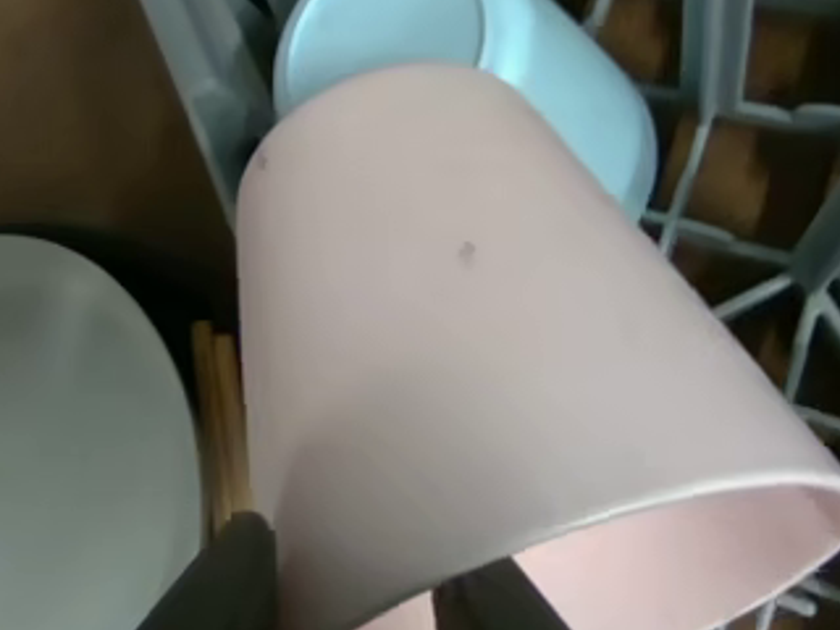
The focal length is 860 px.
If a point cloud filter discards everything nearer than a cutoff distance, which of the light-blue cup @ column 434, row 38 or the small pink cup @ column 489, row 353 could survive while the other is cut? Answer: The light-blue cup
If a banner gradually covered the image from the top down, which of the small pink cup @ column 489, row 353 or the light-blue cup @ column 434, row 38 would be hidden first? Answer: The light-blue cup
